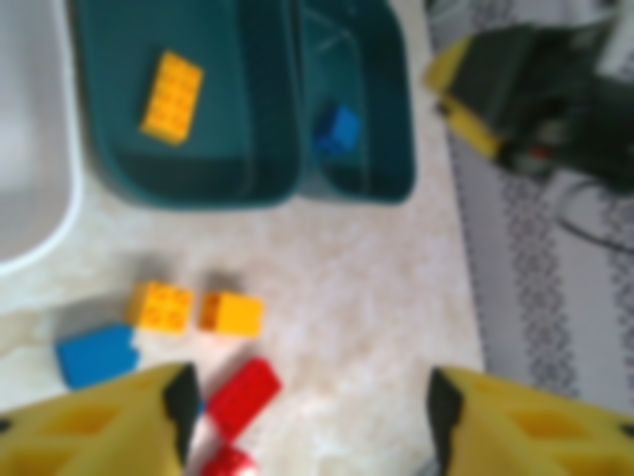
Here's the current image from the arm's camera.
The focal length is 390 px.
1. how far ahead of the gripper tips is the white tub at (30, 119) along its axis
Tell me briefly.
Close to 194 millimeters.
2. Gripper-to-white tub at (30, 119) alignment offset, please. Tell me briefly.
About 188 millimeters to the left and 32 millimeters up.
